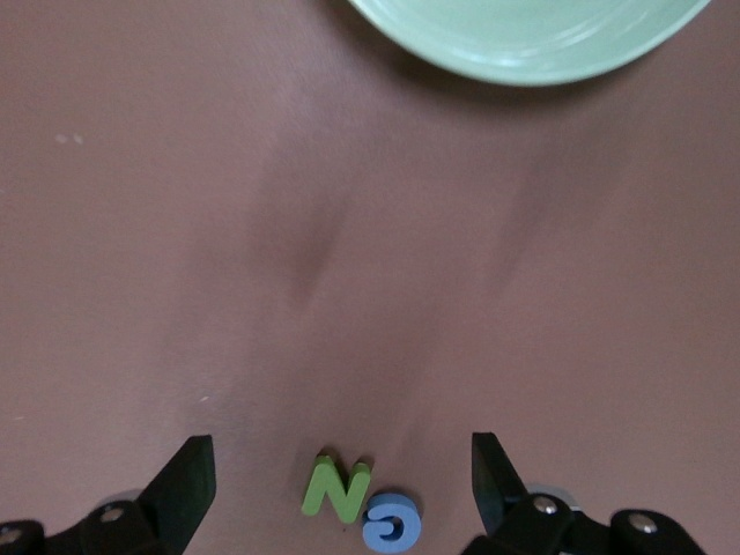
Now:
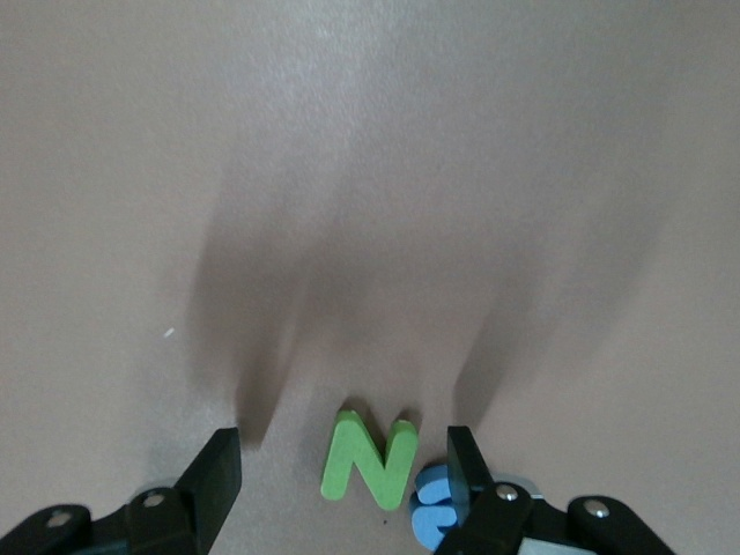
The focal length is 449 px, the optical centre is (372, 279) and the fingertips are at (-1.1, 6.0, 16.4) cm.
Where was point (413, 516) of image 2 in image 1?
[364, 527]
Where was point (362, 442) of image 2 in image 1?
[332, 477]
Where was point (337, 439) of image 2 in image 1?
[315, 475]
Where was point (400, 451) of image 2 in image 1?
[358, 483]
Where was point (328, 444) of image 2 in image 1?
[309, 478]
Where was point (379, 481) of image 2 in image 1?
[342, 503]
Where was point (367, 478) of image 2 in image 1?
[334, 501]
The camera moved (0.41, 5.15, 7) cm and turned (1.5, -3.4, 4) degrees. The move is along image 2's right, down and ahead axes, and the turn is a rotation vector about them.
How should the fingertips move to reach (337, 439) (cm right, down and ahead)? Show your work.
Same point in image 1: (315, 475)
Lens distortion: small
With the camera's turn undone = (315, 475) rotated by (-1.5, 3.4, -4) degrees = (356, 491)
Shift in y = 491 − 439 = 52 px
Pixels from centre = 491 − 279 = 212 px
Depth = (focal length × move down − pixels from centre × move ahead) ÷ shift = (449 × 5.15 − 212 × 7) ÷ 52 = (2312.35 − 1484) ÷ 52 = 828.35 ÷ 52 = 15.9 cm
Right of the camera = (x − centre x) × depth ÷ focal length = (337 − 372) × 15.9 ÷ 449 = -1.2 cm
Down from the camera = (y − centre y) × depth ÷ focal length = (439 − 279) × 15.9 ÷ 449 = 5.7 cm
From the fingertips = (right, down, depth) − fingertips = (-1.2, 5.7, 15.9) − (-1.1, 6.0, 16.4) = (-0.1, -0.3, -0.5) cm
Is that point where the fingertips would close? yes
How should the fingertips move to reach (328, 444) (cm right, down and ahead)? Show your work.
Same point in image 1: (309, 478)
Lens distortion: small
With the camera's turn undone = (309, 478) rotated by (-1.5, 3.4, -4) degrees = (350, 494)
Shift in y = 494 − 444 = 50 px
Pixels from centre = 494 − 279 = 215 px
Depth = (focal length × move down − pixels from centre × move ahead) ÷ shift = (449 × 5.15 − 215 × 7) ÷ 50 = (2312.35 − 1505) ÷ 50 = 807.35 ÷ 50 = 16.1 cm
Right of the camera = (x − centre x) × depth ÷ focal length = (328 − 372) × 16.1 ÷ 449 = -1.6 cm
Down from the camera = (y − centre y) × depth ÷ focal length = (444 − 279) × 16.1 ÷ 449 = 5.9 cm
From the fingertips = (right, down, depth) − fingertips = (-1.6, 5.9, 16.1) − (-1.1, 6.0, 16.4) = (-0.5, -0.1, -0.3) cm
Is that point where the fingertips would close? yes
